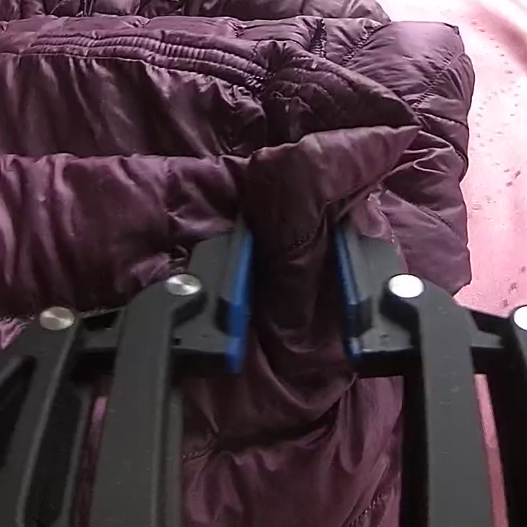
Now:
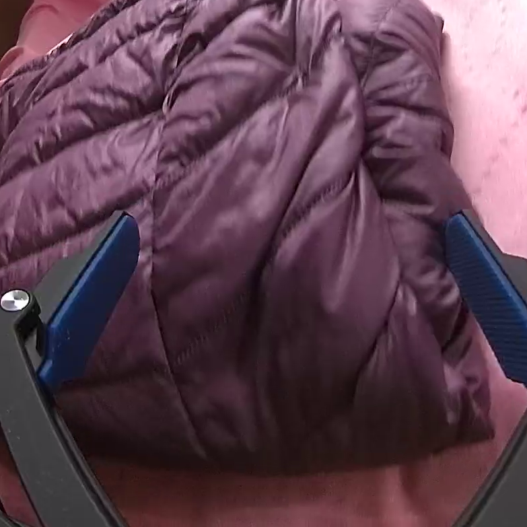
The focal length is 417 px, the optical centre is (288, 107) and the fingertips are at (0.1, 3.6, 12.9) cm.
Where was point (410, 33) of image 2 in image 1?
[462, 84]
